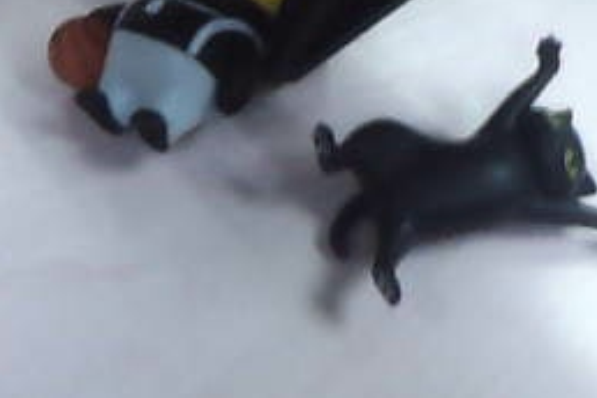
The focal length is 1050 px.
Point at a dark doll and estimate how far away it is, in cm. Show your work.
Location: (524, 170)
Edges: (329, 235), (579, 143)
Span in pixels = √((579 - 329)² + (235 - 143)²) = 266 px
Physical span ≈ 5.1 cm
Distance from the camera = focal length · physical span / span in pixels = 1050 · 5.1 / 266 = 20.1 cm
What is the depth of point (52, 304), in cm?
19.0
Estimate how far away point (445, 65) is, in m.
0.234
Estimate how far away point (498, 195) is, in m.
0.194
